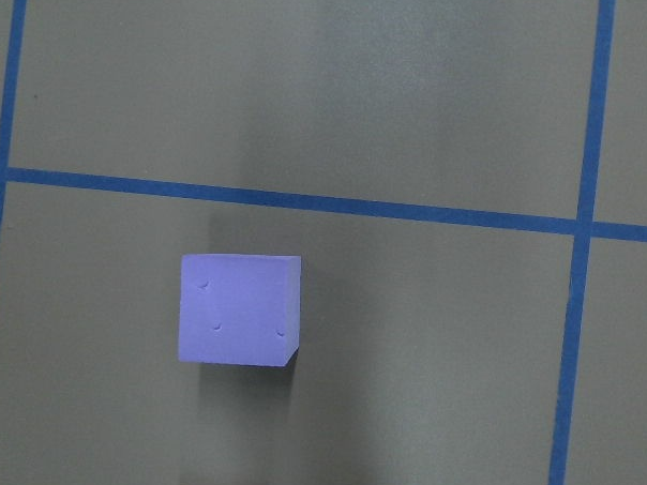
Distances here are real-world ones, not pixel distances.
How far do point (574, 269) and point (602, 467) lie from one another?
130 mm

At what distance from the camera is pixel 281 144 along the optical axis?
339 mm

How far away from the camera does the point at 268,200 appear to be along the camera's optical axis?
0.340 metres

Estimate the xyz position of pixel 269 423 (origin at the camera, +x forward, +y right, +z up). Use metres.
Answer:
(0.339, -0.037, -0.124)

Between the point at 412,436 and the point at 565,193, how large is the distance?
18.9cm

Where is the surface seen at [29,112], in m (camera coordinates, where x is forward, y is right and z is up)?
(0.354, -0.213, 0.094)

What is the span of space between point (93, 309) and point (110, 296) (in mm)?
16

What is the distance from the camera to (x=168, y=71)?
346 mm

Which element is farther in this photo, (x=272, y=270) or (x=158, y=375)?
(x=158, y=375)

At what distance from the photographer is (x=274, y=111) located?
0.340 meters

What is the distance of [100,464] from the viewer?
0.348m

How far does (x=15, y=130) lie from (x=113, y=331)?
6.41 inches

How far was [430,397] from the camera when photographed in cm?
33.1

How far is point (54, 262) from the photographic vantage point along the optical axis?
0.352 meters

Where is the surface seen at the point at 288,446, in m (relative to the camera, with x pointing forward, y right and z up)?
(0.338, -0.024, -0.140)

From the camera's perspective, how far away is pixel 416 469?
331mm

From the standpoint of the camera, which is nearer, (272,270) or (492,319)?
(272,270)

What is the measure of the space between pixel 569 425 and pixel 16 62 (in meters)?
0.459

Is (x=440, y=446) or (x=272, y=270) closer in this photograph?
(x=272, y=270)

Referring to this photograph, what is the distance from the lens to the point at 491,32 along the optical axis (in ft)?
1.077

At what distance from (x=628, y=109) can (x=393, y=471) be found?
0.283 meters
